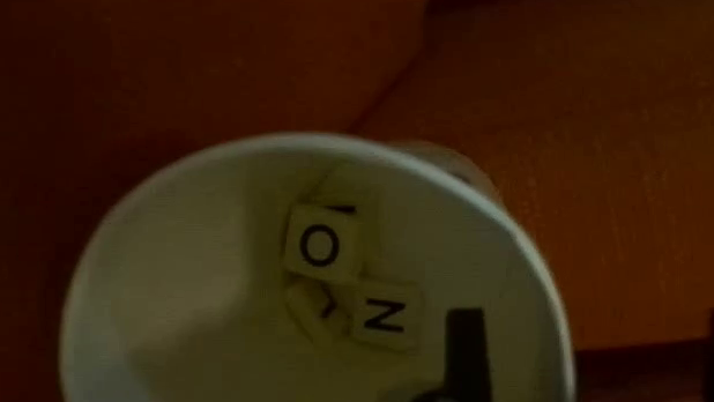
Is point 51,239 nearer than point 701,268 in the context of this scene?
Yes

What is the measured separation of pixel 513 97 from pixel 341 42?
0.052 meters

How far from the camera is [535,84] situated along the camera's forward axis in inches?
9.84

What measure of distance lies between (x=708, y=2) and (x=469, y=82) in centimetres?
9.9

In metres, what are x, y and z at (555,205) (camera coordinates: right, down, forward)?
(0.056, 0.001, 0.236)

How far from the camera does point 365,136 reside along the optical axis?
0.254 m

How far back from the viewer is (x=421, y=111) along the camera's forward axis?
25.6 centimetres

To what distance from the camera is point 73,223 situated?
0.161 meters

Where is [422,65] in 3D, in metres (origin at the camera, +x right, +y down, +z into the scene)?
(0.024, -0.048, 0.306)

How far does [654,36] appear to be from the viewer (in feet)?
0.878

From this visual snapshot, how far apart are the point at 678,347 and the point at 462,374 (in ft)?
0.516

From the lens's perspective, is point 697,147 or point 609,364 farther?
point 609,364

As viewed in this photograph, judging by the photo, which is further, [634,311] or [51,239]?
[634,311]

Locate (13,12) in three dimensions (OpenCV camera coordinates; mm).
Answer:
(-53, -29, 142)

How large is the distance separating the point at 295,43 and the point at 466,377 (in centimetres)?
11.1

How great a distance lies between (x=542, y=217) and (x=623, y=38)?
0.252 feet

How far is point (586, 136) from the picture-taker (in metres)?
0.232

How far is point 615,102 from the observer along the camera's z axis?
0.233 meters

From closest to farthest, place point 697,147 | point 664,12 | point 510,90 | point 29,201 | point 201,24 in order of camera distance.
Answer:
point 29,201
point 201,24
point 697,147
point 510,90
point 664,12

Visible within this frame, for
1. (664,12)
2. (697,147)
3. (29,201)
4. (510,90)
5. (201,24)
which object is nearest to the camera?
(29,201)

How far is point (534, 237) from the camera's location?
0.240m

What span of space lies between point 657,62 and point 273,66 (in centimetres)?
11.1

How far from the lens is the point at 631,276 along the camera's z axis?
0.238m
